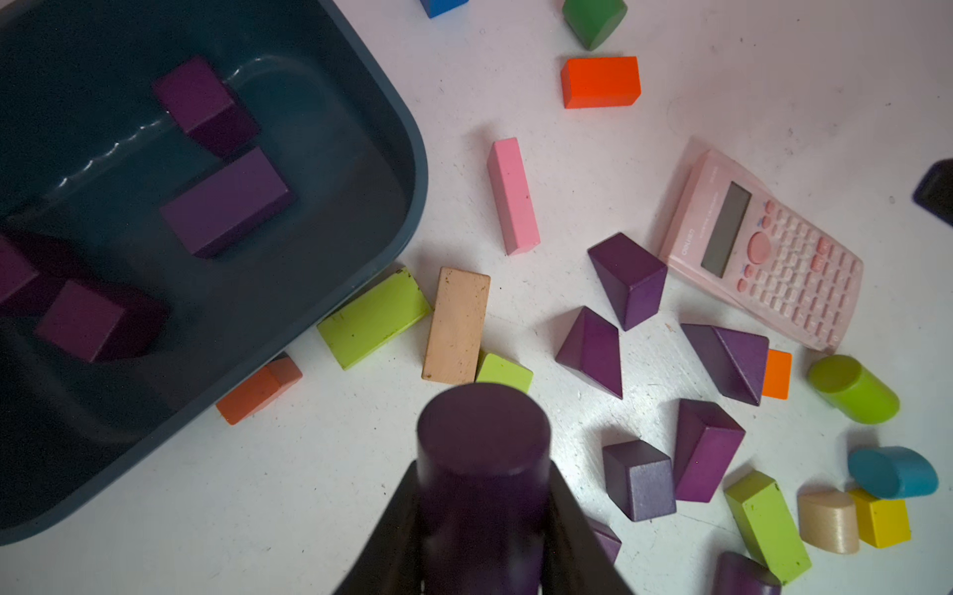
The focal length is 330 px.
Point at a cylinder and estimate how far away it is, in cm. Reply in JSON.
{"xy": [481, 424], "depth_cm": 6.8}
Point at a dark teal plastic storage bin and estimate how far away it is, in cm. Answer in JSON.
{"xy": [97, 157], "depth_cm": 18.2}
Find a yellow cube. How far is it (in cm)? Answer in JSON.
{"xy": [871, 509], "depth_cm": 22.7}
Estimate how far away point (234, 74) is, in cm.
19.4
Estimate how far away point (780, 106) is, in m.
0.25
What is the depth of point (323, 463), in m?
0.20
